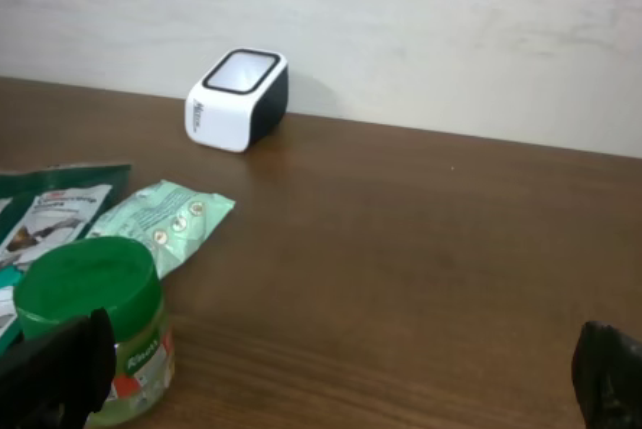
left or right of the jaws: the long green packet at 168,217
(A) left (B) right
(A)

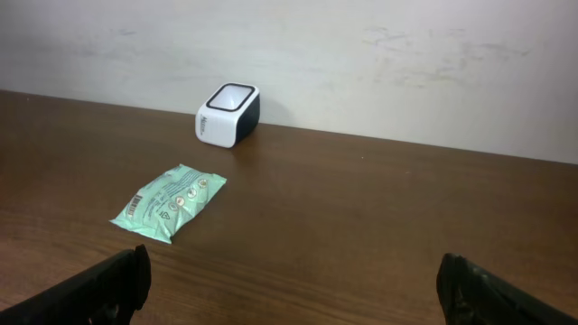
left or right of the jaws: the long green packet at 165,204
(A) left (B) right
(A)

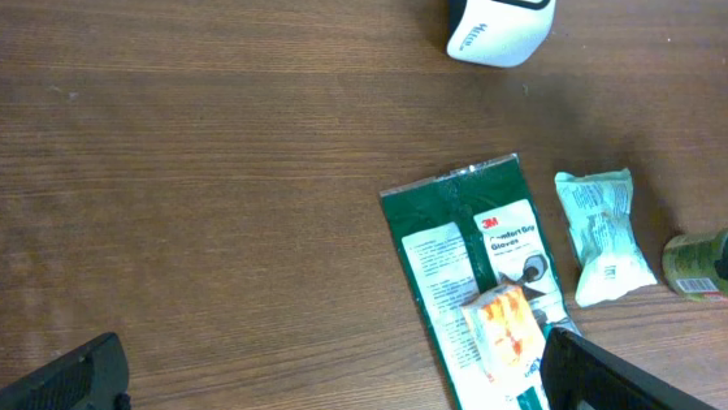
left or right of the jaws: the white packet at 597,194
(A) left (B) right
(B)

